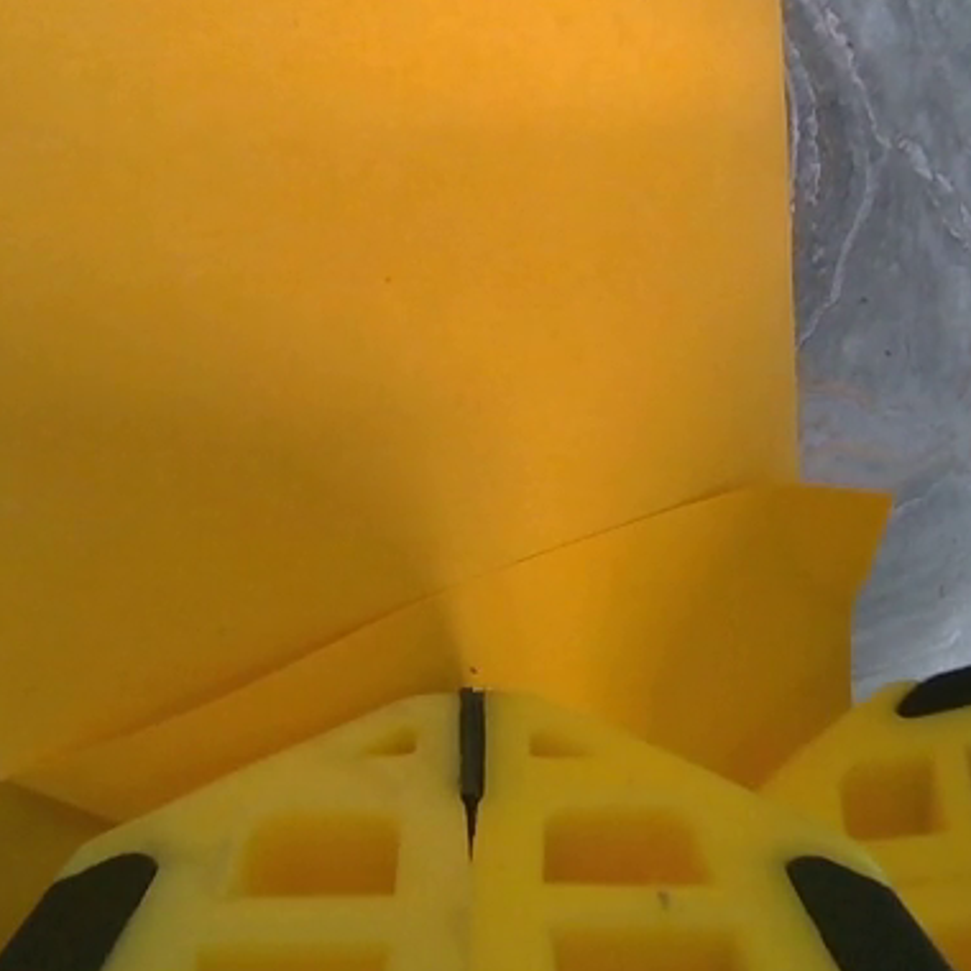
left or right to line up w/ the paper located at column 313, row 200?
left
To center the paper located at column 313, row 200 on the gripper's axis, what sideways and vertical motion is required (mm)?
13 millimeters left and 49 millimeters up
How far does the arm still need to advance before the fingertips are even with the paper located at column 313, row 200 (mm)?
11 millimeters
